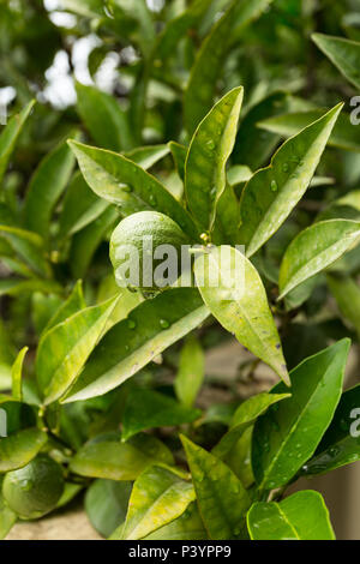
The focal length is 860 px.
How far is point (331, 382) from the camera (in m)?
0.377
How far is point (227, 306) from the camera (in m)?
0.345
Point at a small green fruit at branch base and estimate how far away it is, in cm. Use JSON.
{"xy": [148, 251], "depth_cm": 35.4}
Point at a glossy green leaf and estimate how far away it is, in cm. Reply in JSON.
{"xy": [282, 183], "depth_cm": 37.8}
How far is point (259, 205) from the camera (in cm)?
38.4
